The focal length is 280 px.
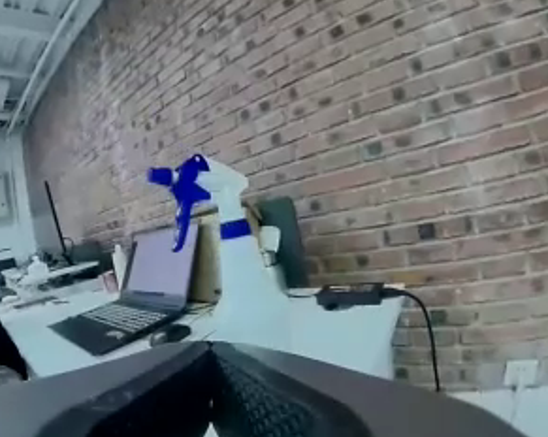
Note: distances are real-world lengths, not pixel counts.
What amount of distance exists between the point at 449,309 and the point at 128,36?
174.4 centimetres

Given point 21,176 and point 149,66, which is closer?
point 149,66

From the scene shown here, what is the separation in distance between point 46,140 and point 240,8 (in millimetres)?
2243

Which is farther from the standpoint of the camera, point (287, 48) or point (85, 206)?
point (85, 206)

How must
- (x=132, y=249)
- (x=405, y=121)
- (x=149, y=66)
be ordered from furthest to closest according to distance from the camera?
(x=149, y=66)
(x=132, y=249)
(x=405, y=121)

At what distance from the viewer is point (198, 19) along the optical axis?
944mm

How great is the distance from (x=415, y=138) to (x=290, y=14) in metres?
0.53

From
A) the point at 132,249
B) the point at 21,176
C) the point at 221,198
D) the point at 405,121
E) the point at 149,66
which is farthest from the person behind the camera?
the point at 21,176

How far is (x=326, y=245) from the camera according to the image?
847 millimetres

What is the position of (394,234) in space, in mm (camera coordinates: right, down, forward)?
(316, 44, 746)

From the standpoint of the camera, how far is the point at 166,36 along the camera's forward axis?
3.428 ft

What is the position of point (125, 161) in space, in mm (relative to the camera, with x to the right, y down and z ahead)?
(-765, -296, 1320)

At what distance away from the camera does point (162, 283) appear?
30.03 inches

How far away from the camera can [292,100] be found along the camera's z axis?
825mm

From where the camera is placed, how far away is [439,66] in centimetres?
62.2

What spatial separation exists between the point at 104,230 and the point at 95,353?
1260 mm

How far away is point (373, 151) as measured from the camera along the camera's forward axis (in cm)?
74.1

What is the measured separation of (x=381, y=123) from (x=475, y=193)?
0.28 m

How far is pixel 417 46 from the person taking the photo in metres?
0.63

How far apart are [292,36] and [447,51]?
437 millimetres

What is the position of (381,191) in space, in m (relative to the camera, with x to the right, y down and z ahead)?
(0.283, -0.069, 0.748)

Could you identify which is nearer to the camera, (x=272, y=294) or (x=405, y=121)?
(x=272, y=294)

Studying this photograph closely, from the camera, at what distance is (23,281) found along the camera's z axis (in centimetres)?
105.8
